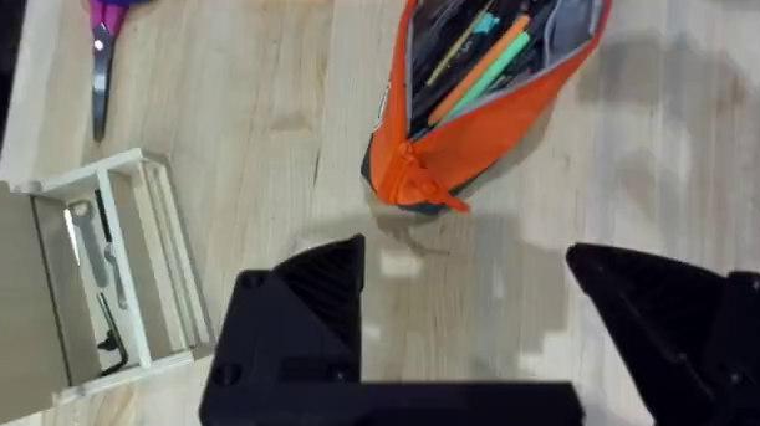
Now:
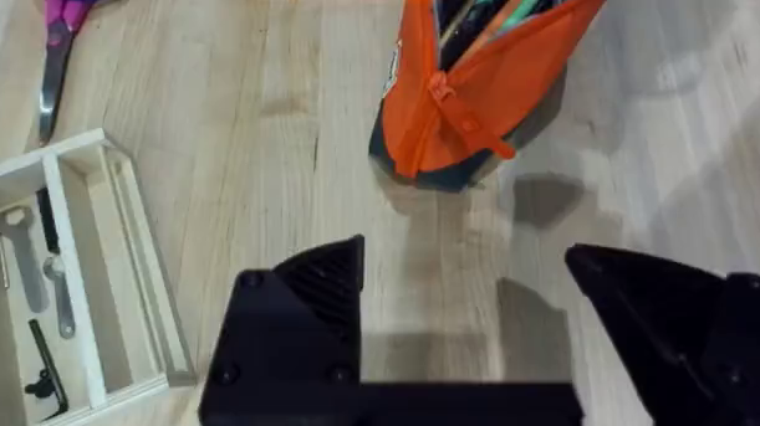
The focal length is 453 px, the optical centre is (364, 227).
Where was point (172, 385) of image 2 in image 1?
[197, 359]
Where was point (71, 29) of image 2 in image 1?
[111, 33]
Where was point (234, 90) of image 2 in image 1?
[250, 101]
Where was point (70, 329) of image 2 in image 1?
[125, 304]
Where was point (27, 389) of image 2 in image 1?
[99, 346]
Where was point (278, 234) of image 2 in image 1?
[281, 239]
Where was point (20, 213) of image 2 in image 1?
[84, 206]
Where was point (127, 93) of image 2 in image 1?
[161, 99]
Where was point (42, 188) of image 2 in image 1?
[98, 190]
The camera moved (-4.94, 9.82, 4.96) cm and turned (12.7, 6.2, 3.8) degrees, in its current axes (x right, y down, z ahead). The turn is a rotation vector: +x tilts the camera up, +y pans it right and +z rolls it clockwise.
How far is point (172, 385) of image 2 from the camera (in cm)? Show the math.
Match in image 1: (197, 359)
Lens distortion: small
Corrected for the turn = (197, 359) rotated by (-12.7, -6.2, -3.8) degrees = (132, 503)
Shift in y = 503 − 385 = 118 px
Pixels from centre = 503 − 227 = 276 px
Depth = (focal length × move down − pixels from centre × move ahead) / shift = (453 × 9.82 − 276 × 4.96) / 118 = (4448.46 − 1368.96) / 118 = 3079.5 / 118 = 26.1 cm
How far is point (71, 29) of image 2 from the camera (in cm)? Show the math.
Match in image 1: (111, 33)
Lens distortion: small
Corrected for the turn = (111, 33) rotated by (-12.7, -6.2, -3.8) degrees = (52, 153)
Shift in y = 153 − 29 = 124 px
Pixels from centre = 153 − 227 = -74 px
Depth = (focal length × move down − pixels from centre × move ahead) / shift = (453 × 9.82 − (-74) × 4.96) / 124 = (4448.46 − (-367.04)) / 124 = 4815.5 / 124 = 38.8 cm
